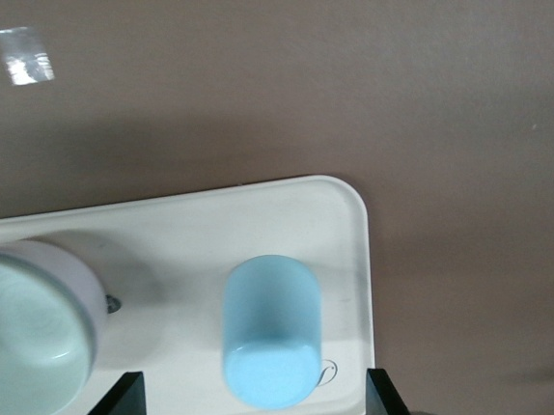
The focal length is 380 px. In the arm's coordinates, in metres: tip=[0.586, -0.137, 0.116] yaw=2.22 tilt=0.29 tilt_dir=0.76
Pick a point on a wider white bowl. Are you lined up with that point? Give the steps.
Wider white bowl: pixel (23, 344)
Spot straight below the gripper: (259, 318)
Error right in the picture ≈ -0.178 m
Error up in the picture ≈ -0.054 m
Picture right, in the arm's axes = (cos(yaw), sin(yaw)) = (cos(2.22), sin(2.22)) = (-0.605, 0.797)
Picture up, in the arm's axes = (-sin(yaw), cos(yaw)) = (-0.797, -0.605)
Move = error right × picture right + error up × picture up = -0.178 × (-0.605, 0.797) + (-0.054) × (-0.797, -0.605) = (0.151, -0.109) m
Goal = tip + move = (0.586, -0.137) + (0.151, -0.109) = (0.737, -0.246) m
Distance to move = √(0.151² + (-0.109)²) = 0.186 m
Lined up (within 0.02 m)? 0.186 ≥ 0.02, so no
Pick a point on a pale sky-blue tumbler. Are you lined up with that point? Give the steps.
Pale sky-blue tumbler: pixel (270, 330)
Spot straight below the gripper: (259, 318)
Error right in the picture ≈ 0.005 m
Error up in the picture ≈ -0.001 m
Picture right, in the arm's axes = (cos(yaw), sin(yaw)) = (cos(2.22), sin(2.22)) = (-0.605, 0.797)
Picture up, in the arm's axes = (-sin(yaw), cos(yaw)) = (-0.797, -0.605)
Move = error right × picture right + error up × picture up = 0.005 × (-0.605, 0.797) + (-0.001) × (-0.797, -0.605) = (-0.002, 0.005) m
Goal = tip + move = (0.586, -0.137) + (-0.002, 0.005) = (0.584, -0.132) m
Distance to move = √((-0.002)² + 0.005²) = 0.005 m
Lined up (within 0.02 m)? 0.005 < 0.02, so yes
